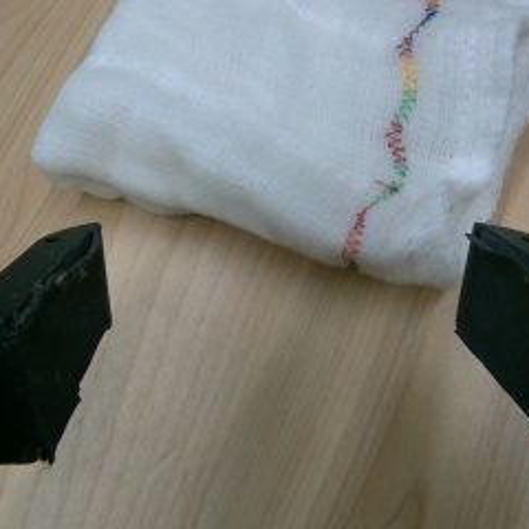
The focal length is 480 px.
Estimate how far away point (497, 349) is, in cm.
9.1
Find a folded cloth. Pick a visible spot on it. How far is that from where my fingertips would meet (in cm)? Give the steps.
Where the fingertips would meet: pixel (294, 273), depth ≈ 11.2 cm
Folded cloth: pixel (303, 122), depth ≈ 14.2 cm
Forward = object depth − fingertip depth = 14.2 − 11.2 = 3.0 cm
Right of the fingertips ≈ 0.5 cm
Down from the fingertips ≈ -4.4 cm
Distance = √(forward² + right² + down²) = √(3.0² + 0.5² + (-4.4)²) = 5.3 cm
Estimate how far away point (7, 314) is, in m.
0.069
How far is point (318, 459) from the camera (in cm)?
12.7
